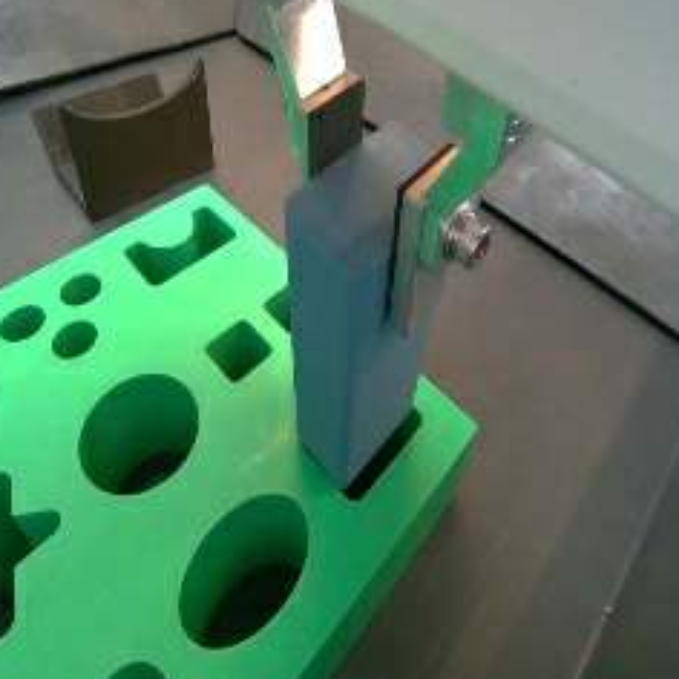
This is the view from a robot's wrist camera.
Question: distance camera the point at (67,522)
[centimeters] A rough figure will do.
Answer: Roughly 18 centimeters

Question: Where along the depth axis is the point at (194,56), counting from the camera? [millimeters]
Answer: Roughly 590 millimeters

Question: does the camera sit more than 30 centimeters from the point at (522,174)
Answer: Yes

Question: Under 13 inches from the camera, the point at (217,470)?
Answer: Yes

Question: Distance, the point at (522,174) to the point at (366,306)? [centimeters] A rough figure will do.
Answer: Roughly 34 centimeters

